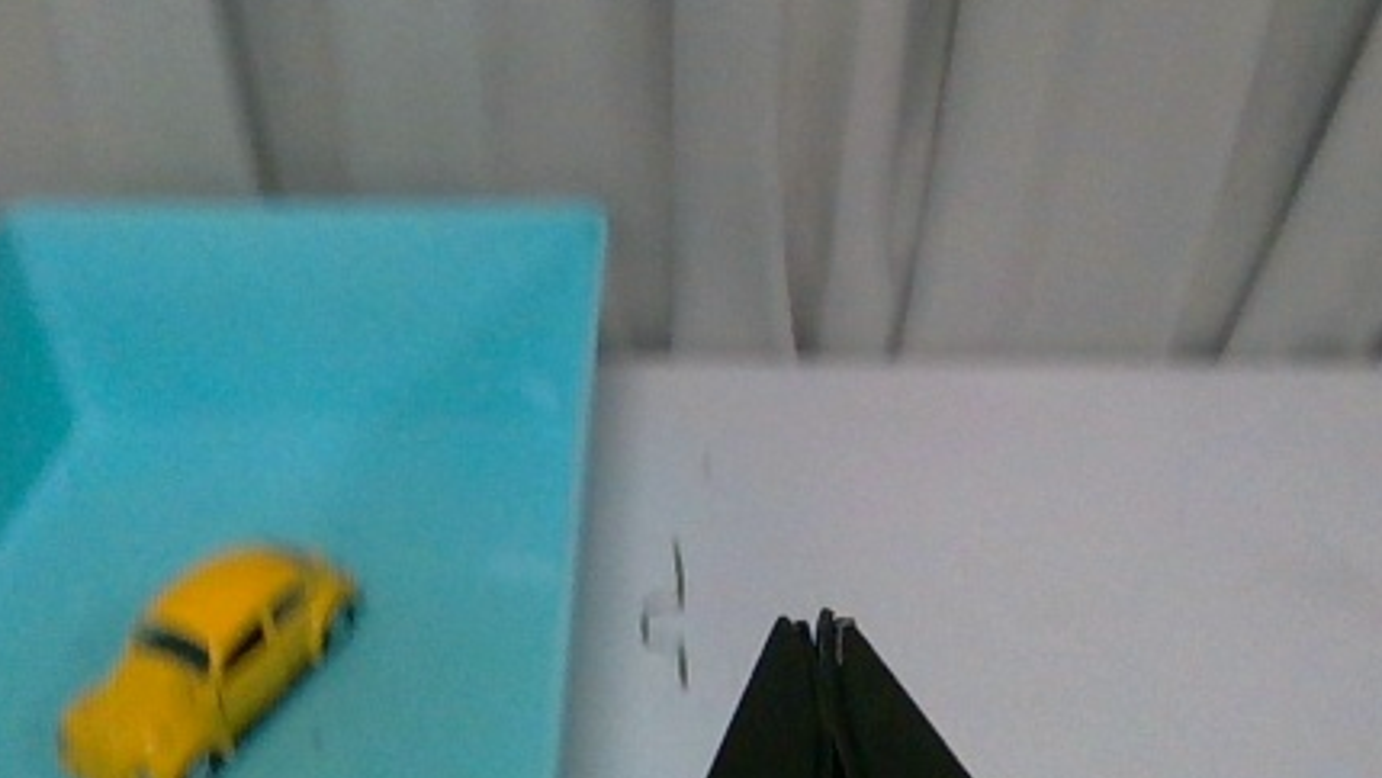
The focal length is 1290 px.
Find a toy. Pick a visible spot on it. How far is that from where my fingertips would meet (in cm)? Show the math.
Where the fingertips would meet: at (786, 626), depth ≈ 10.2 cm
Toy: at (249, 618), depth ≈ 39.8 cm
Ahead = object depth - fingertip depth = 39.8 - 10.2 = 29.6 cm
Right of the fingertips ≈ -14.1 cm
Down from the fingertips ≈ 6.0 cm
Straight-line distance = sqrt(ahead^2 + right^2 + down^2) = sqrt(29.6^2 + (-14.1)^2 + 6.0^2) = 33.3 cm
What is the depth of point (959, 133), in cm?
53.0
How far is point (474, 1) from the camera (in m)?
0.498
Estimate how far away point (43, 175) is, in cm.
55.0
